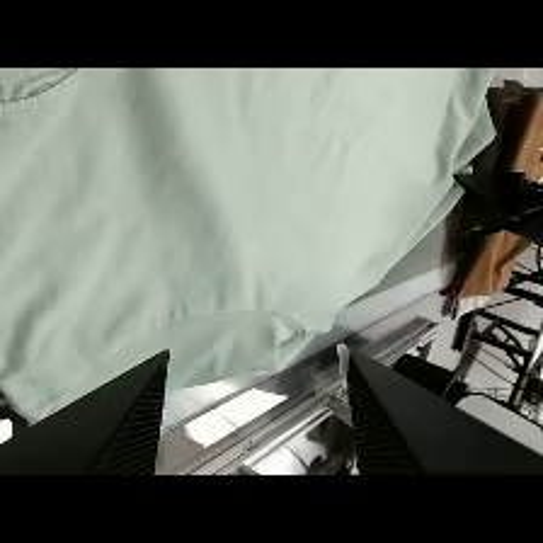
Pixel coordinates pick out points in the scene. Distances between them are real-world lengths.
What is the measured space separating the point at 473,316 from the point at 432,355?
0.165 meters

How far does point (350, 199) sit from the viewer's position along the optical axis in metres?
0.508

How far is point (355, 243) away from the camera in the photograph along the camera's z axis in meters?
0.545

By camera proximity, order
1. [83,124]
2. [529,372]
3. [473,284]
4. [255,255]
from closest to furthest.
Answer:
[83,124] → [255,255] → [473,284] → [529,372]

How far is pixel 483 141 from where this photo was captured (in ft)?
2.425

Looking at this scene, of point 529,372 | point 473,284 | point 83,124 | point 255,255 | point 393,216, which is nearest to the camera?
point 83,124

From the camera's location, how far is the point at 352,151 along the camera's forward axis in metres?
0.483

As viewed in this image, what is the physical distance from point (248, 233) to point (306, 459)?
324 millimetres

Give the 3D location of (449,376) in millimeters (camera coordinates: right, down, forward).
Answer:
(237, 116, 701)

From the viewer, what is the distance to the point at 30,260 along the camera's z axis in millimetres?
265

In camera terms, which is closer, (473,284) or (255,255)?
(255,255)

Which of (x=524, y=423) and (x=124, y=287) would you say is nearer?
(x=124, y=287)

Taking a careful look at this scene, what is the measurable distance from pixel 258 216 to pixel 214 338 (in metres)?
0.088

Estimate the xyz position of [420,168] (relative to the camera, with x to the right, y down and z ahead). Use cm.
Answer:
(18.0, -12.1, 62.5)

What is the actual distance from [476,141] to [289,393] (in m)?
0.420

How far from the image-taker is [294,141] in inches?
16.04

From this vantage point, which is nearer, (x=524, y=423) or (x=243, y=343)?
(x=243, y=343)

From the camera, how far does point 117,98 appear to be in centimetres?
27.4

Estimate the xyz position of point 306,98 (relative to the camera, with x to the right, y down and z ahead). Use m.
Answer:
(0.037, -0.127, 0.403)

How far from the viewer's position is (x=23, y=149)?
0.800ft

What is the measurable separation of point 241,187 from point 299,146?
6.9 cm

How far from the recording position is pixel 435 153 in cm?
65.0

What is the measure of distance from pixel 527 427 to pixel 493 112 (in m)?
0.416
